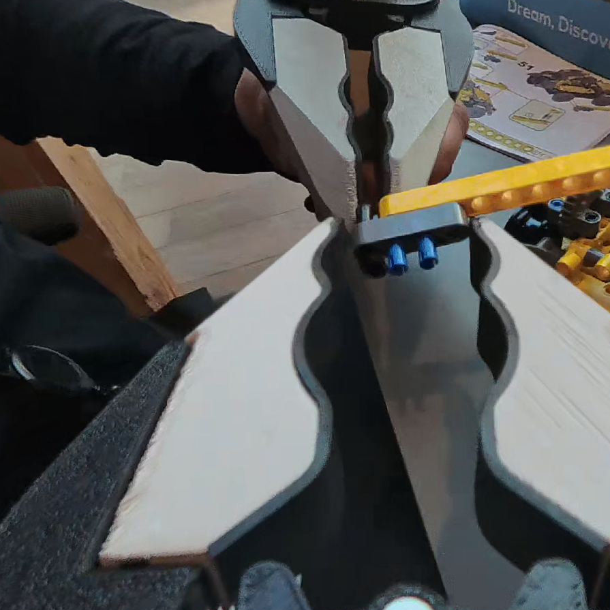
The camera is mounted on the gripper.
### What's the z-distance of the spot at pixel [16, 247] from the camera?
about 30.7 cm

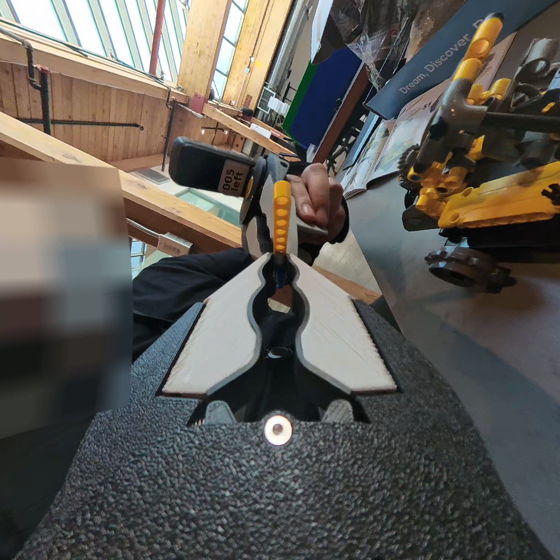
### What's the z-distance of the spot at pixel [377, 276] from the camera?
about 26.4 cm

